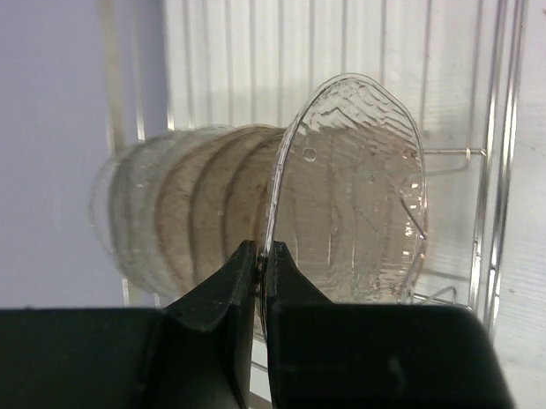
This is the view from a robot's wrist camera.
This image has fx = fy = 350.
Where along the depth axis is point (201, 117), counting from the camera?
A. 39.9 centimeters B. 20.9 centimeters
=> A. 39.9 centimeters
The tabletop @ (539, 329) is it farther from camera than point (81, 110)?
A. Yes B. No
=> B. No
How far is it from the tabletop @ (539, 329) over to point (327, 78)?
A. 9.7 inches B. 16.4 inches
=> A. 9.7 inches
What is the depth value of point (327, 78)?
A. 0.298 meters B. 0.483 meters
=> A. 0.298 meters
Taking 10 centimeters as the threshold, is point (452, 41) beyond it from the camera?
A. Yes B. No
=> A. Yes
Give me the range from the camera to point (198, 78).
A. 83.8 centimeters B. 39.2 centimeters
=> B. 39.2 centimeters
